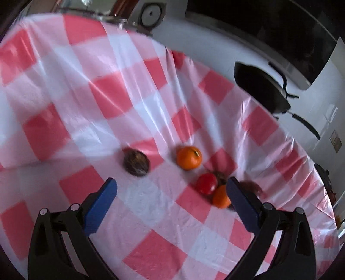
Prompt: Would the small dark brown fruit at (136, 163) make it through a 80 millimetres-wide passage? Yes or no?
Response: Yes

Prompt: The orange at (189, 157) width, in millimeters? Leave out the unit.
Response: 48

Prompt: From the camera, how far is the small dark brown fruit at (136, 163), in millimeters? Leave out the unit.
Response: 173

